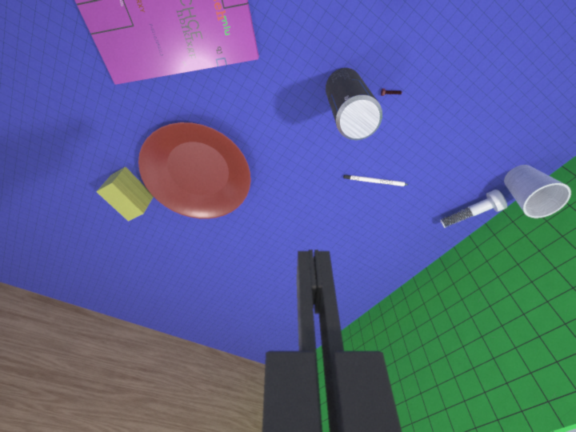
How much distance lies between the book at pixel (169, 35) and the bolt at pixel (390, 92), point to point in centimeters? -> 31.5
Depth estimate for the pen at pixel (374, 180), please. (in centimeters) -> 55.2
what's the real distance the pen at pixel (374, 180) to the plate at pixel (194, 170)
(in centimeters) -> 31.7
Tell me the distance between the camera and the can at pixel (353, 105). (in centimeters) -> 34.4
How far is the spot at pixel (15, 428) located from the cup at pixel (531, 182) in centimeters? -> 101.2
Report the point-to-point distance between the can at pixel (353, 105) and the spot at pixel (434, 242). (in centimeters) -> 42.8
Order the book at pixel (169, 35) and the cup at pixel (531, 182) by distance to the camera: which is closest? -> book
